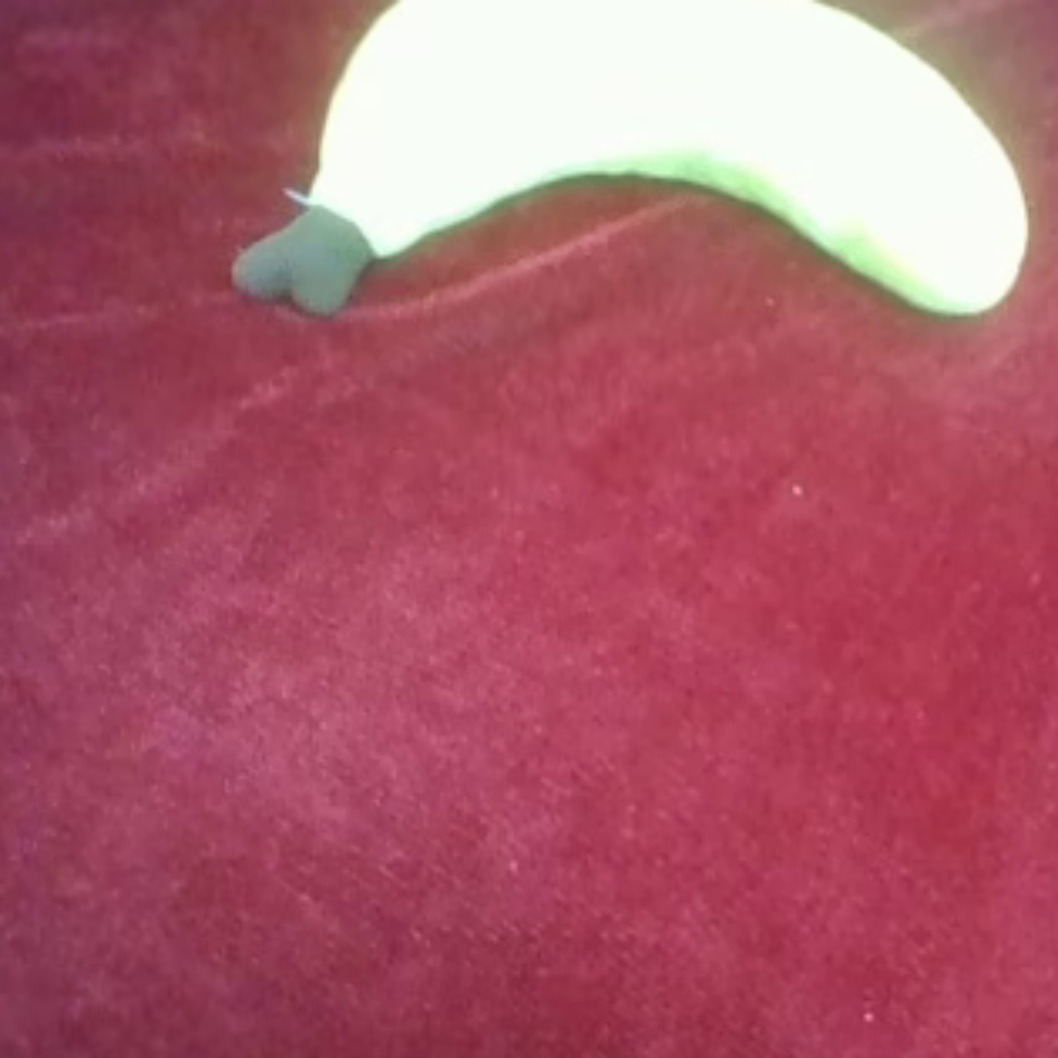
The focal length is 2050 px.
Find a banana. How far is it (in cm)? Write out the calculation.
Position in the image: (518, 75)
Endpoints: (324, 134), (992, 134)
Size in the image = 992 − 324 = 668 px
Real size ≈ 15.9 cm
Depth = focal length × real size / size in the image = 2050 × 15.9 / 668 = 48.8 cm
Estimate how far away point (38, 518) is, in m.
0.460
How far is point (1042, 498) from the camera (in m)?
0.448
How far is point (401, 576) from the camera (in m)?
0.445
